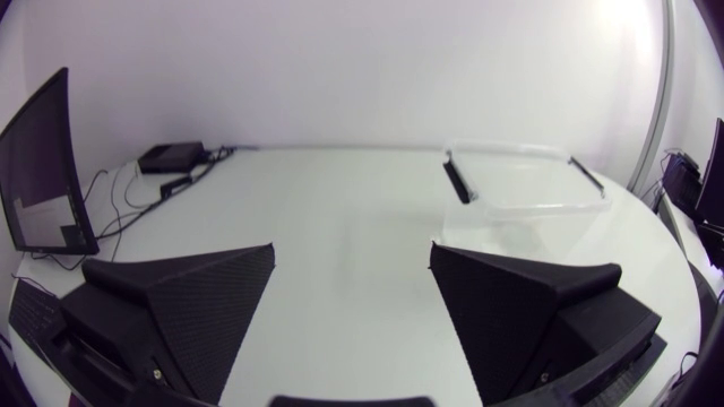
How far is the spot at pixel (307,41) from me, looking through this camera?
The camera is 0.601 m from the spot at pixel (307,41).
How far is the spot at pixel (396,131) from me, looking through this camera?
The camera is 0.747 m from the spot at pixel (396,131).
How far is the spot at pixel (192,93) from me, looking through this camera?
The camera is 0.673 m from the spot at pixel (192,93).
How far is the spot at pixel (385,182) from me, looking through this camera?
The camera is 0.620 m from the spot at pixel (385,182).
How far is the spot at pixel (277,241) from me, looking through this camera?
The camera is 0.460 m from the spot at pixel (277,241).
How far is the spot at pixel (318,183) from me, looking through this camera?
The camera is 0.619 m from the spot at pixel (318,183).
